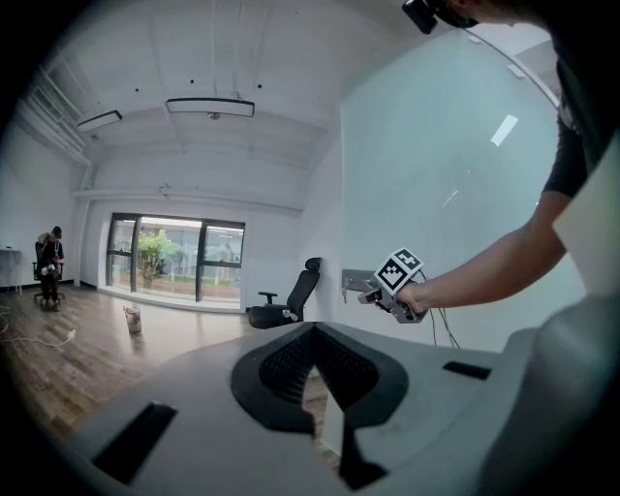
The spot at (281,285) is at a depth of 2.87 metres.
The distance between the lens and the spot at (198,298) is 2.51 metres.
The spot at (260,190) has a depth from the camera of 2.70 metres.
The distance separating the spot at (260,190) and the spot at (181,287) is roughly 2.65 metres.
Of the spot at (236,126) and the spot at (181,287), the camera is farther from the spot at (181,287).
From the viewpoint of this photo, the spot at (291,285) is 2.92 metres away.
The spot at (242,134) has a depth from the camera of 2.15 metres.
